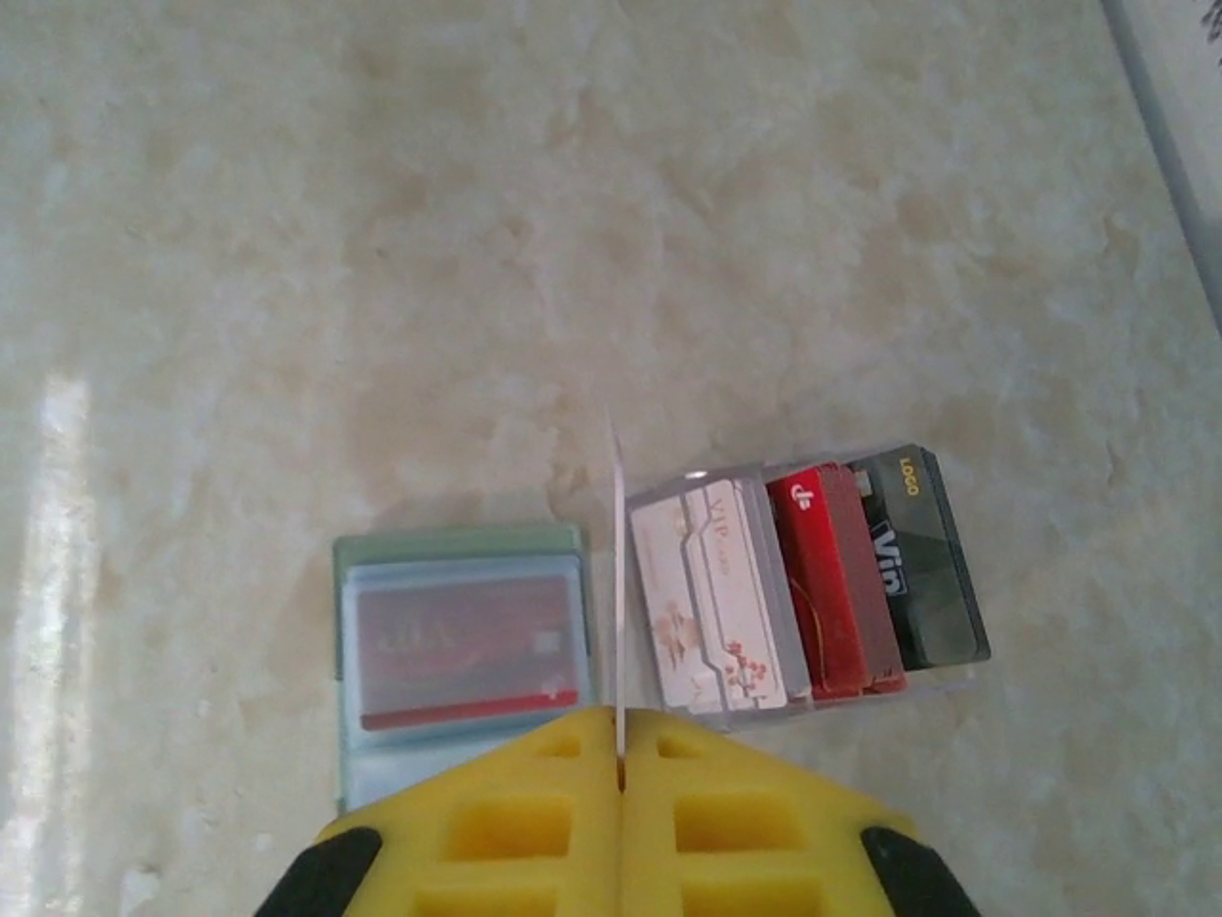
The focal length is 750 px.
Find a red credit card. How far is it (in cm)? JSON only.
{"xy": [837, 591], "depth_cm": 29.1}
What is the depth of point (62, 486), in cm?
29.6
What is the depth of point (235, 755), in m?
0.284
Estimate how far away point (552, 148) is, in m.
0.395
